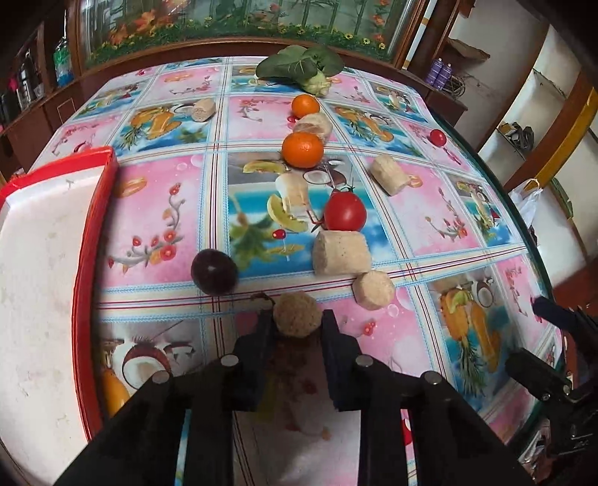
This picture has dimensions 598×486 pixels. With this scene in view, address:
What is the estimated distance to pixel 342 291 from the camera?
144mm

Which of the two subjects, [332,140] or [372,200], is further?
[332,140]

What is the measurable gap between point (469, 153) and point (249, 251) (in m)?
0.517

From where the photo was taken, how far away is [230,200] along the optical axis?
0.163 m

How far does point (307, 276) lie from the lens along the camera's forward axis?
14.5 cm

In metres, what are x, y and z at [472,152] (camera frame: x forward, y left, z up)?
(0.355, -0.390, 0.231)

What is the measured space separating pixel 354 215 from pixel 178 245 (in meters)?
0.118

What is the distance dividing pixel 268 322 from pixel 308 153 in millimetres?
135

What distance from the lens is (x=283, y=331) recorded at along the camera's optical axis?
10.7cm

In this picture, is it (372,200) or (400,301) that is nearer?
(400,301)

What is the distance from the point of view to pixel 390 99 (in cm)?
37.4

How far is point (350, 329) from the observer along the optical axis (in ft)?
0.435

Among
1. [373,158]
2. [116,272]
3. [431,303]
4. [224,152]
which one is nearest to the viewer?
[116,272]

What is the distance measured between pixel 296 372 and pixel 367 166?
0.200 metres

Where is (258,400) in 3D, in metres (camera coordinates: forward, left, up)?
(0.068, 0.013, -0.050)

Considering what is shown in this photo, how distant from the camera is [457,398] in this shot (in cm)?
5.1

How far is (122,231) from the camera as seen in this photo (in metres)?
0.133

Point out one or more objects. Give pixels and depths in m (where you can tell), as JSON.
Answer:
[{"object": "small tomato", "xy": [437, 137], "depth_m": 0.295}, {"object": "dark plum", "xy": [214, 272], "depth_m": 0.113}, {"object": "red tomato", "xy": [345, 211], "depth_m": 0.146}, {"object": "red-rimmed white tray", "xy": [93, 224]}]
